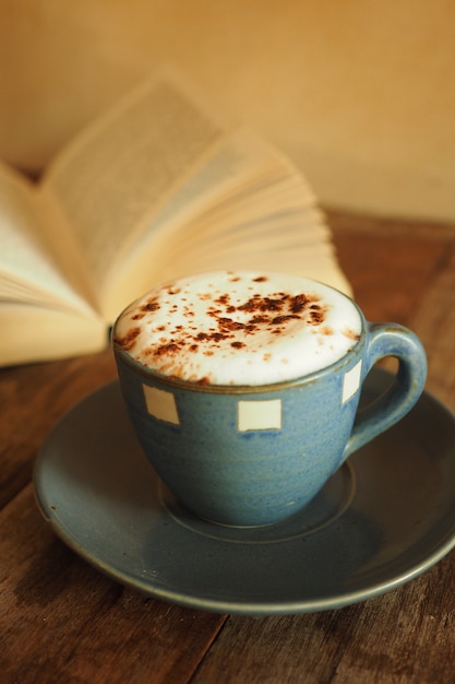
Q1. The milk foam — depth? Give it in centimetres. Tell me briefly.
A1. The milk foam sits about 40.9 cm away.

Q2. In this picture, how far from the camera is the cup handle? Give it in centimetres. Tell me briefly.
A2. Around 43.9 cm.

Q3. What's the z-distance of the blue ceramic cup from the camera? Give it in centimetres. Tell me briefly.
A3. I'd say 39.3 cm.

Q4. What's the z-distance of the spot at column 326, row 332 from the camera? Give it in centimetres. Tell me briefly.
A4. Roughly 40.2 cm from the viewpoint.

